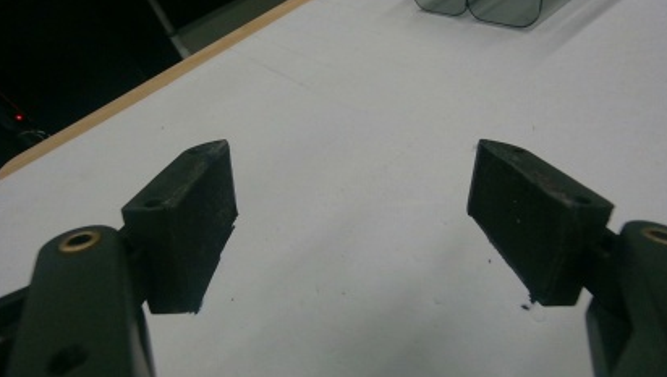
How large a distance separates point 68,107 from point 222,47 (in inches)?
60.52

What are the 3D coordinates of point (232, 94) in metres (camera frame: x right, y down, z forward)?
(-0.091, -0.084, 0.316)

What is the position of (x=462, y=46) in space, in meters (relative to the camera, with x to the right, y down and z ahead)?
(0.097, -0.108, 0.263)

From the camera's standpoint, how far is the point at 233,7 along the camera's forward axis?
158.9cm

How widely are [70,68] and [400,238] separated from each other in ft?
5.762

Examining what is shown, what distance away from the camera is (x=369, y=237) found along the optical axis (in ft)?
0.568

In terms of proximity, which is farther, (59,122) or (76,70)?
(59,122)

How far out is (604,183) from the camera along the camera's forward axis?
0.157 m

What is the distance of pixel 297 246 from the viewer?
0.596 feet

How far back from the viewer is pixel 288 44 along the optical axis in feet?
1.165

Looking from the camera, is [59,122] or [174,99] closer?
[174,99]

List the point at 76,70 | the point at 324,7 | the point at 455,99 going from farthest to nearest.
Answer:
the point at 76,70 → the point at 324,7 → the point at 455,99

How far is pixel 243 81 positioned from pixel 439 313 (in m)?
0.270

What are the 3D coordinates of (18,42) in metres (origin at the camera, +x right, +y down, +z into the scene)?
(-1.218, -0.564, 1.359)

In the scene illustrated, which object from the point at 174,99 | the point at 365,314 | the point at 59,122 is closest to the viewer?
the point at 365,314

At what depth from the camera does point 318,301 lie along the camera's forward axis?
0.158 m

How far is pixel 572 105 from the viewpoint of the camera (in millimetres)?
193

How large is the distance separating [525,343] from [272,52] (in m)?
0.325

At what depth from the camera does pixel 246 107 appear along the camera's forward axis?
29.2 centimetres

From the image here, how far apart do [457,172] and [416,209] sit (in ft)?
0.104

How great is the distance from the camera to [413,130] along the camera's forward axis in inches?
8.52

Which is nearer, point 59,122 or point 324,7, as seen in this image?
point 324,7

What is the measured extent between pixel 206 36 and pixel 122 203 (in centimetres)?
154.9
